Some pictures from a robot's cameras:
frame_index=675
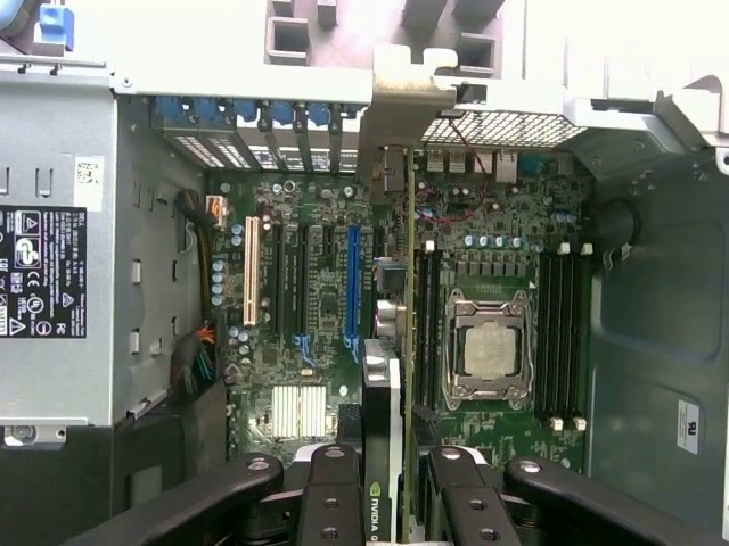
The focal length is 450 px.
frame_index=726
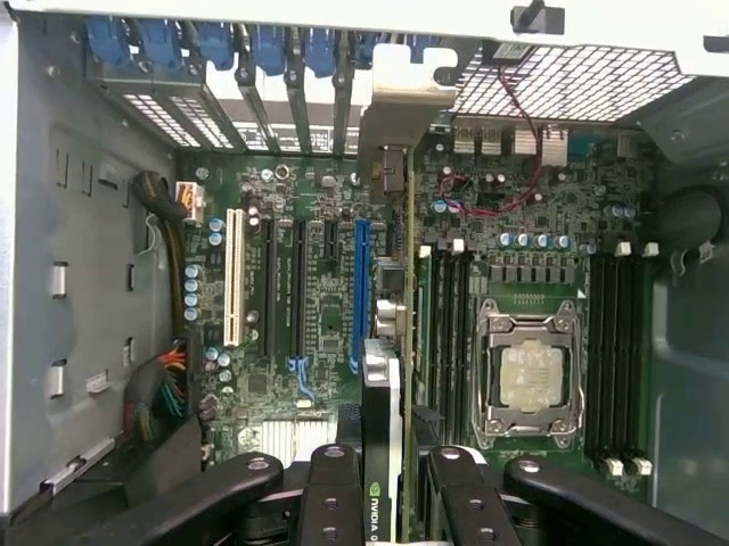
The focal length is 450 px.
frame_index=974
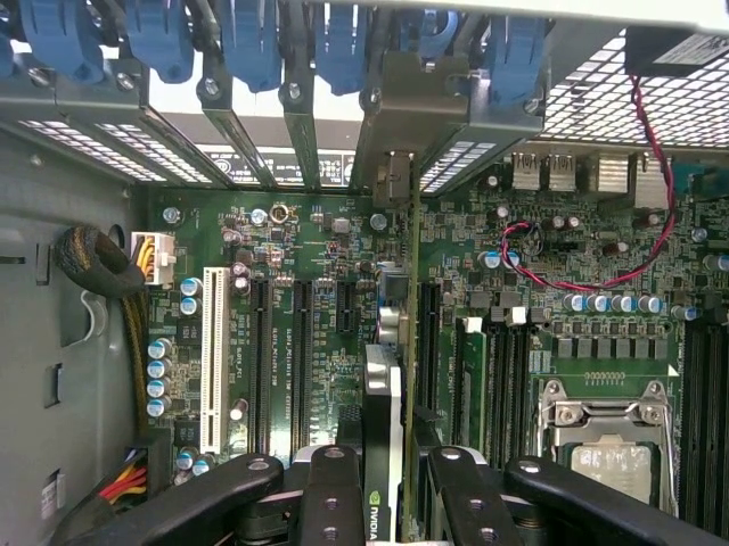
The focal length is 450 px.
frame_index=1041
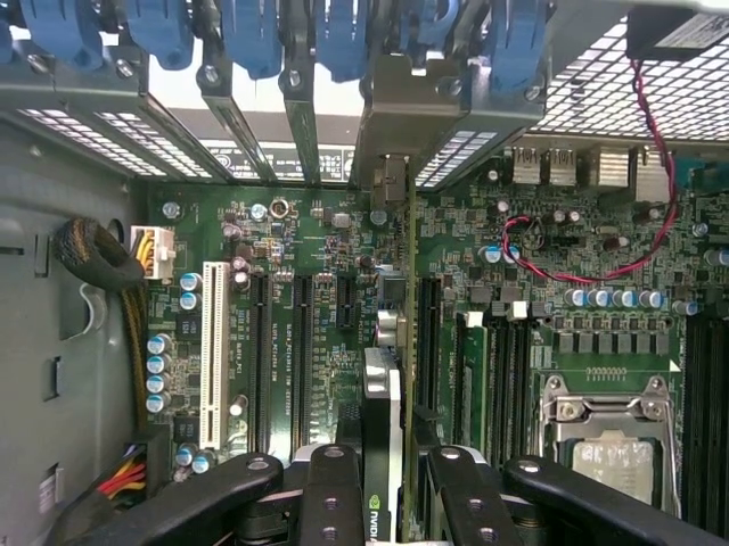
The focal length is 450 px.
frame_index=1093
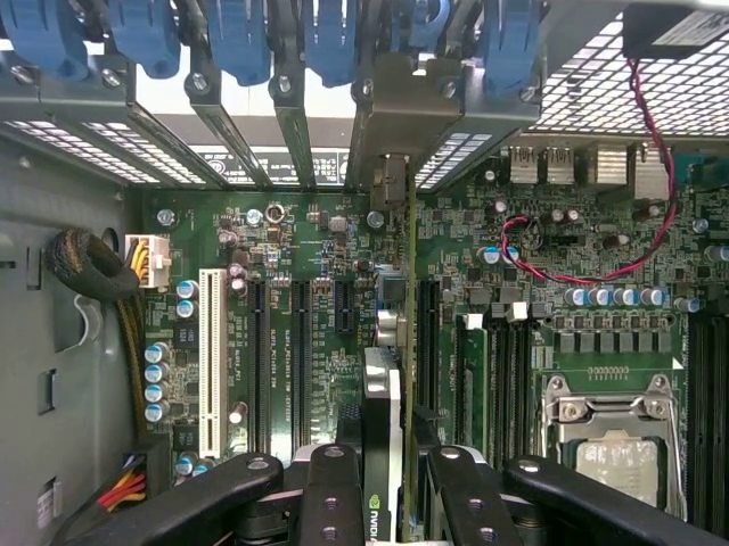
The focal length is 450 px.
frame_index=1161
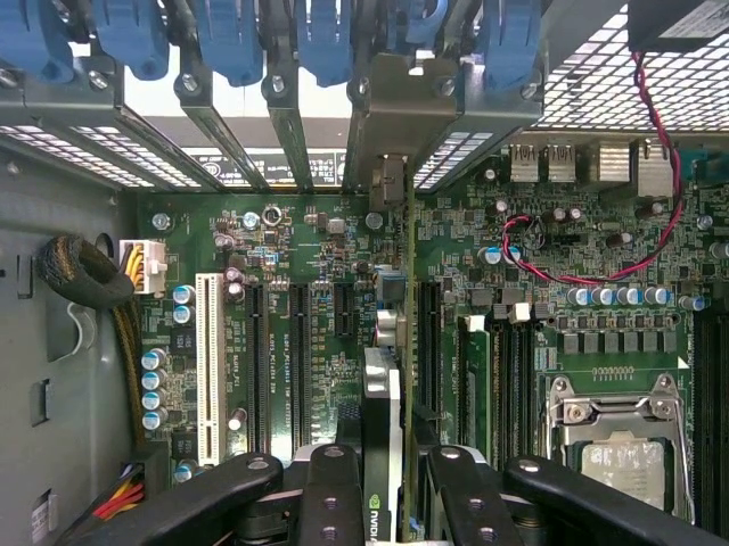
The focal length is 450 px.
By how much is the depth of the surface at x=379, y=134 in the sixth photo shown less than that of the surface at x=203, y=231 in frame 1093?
9 cm
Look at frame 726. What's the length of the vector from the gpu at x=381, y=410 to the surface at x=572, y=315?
~23 cm
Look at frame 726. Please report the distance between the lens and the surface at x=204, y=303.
~29 cm
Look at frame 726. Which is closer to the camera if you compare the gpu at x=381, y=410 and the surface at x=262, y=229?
The gpu at x=381, y=410
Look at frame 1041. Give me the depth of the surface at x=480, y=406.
~21 cm
